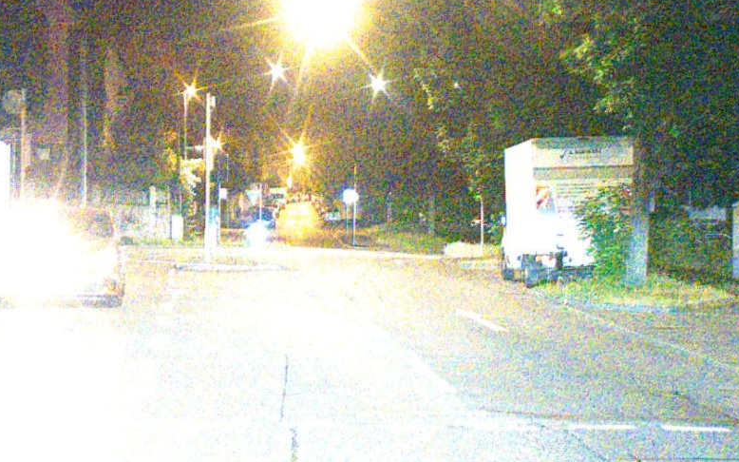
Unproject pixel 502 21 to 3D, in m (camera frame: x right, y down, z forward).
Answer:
(3.72, -5.63, 43.21)

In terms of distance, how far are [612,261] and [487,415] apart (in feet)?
58.5

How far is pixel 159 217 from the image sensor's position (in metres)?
73.2

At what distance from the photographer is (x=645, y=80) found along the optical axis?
27931 mm

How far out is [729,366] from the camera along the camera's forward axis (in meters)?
16.4

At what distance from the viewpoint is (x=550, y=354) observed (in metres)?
17.6

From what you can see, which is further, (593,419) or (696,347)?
(696,347)

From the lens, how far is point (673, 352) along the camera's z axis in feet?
59.7

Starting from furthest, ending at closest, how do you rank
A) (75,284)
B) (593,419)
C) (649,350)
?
(75,284) > (649,350) > (593,419)

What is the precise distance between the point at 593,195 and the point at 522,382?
17.6 meters

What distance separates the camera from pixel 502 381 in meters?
14.5

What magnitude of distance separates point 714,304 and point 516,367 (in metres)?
10.8

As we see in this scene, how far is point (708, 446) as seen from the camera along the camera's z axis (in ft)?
34.7

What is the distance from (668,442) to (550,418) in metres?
1.24

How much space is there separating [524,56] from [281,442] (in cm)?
3338

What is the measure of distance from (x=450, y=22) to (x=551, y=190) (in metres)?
16.8

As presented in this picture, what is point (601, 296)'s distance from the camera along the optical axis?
87.5 ft

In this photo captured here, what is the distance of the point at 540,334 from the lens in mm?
20472

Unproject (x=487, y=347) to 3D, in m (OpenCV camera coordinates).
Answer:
(1.40, 1.31, 18.17)

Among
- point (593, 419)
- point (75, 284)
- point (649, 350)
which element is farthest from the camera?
point (75, 284)

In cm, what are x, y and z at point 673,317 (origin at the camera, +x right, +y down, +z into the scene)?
(464, 126, 2355)

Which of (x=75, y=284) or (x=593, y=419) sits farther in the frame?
(x=75, y=284)
